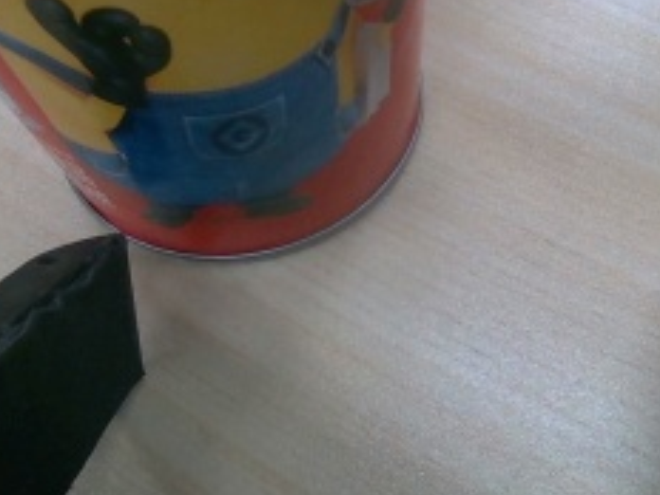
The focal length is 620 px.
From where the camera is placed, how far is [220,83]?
66 millimetres

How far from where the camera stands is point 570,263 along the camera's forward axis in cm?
10.3

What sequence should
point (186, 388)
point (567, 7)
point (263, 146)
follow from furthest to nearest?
point (567, 7)
point (186, 388)
point (263, 146)

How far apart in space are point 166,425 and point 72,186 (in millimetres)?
47

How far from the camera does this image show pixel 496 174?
111mm

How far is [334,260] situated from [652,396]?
0.055 metres

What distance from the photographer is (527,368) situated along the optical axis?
0.315 ft

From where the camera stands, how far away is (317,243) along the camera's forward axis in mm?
107

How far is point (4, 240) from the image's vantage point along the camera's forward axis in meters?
0.111

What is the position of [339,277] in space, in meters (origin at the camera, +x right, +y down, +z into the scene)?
(0.002, 0.005, 0.105)

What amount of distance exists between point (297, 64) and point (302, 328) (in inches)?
1.88

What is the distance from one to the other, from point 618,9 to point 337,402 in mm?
100

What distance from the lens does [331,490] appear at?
91mm

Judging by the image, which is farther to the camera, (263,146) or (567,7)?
(567,7)

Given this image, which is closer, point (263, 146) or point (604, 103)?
point (263, 146)

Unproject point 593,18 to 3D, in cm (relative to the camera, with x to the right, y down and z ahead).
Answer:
(5.6, -4.8, 12.4)

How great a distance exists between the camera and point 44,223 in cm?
11.2

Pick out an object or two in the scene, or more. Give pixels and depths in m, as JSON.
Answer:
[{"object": "can", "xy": [206, 55], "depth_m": 0.062}]
